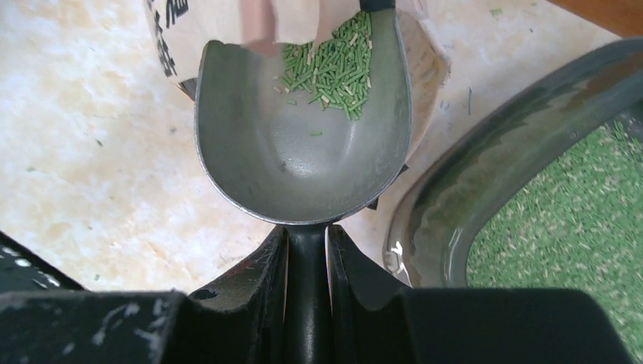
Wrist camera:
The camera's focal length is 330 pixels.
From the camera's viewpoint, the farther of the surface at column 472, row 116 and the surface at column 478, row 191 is the surface at column 472, row 116.
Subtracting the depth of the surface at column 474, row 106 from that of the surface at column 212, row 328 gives -269 millimeters.
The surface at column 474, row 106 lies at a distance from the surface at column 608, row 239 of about 160 millimeters.
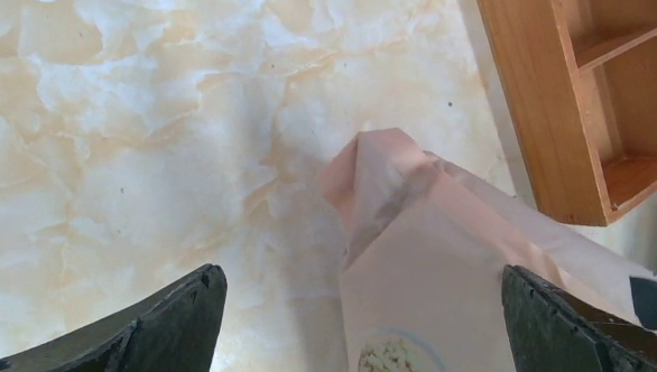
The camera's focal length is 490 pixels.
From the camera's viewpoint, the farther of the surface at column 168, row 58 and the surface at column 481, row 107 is the surface at column 481, row 107.
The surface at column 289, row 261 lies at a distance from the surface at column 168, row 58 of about 106 millimeters.
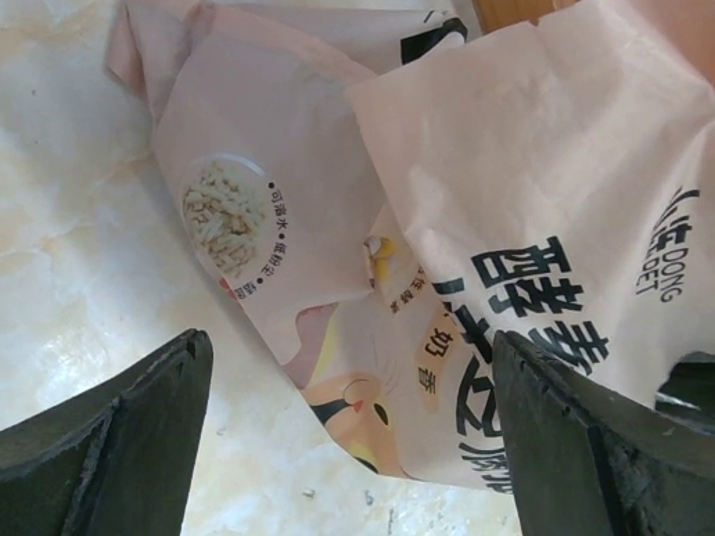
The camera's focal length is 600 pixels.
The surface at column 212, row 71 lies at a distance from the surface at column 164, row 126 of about 31 millimeters.
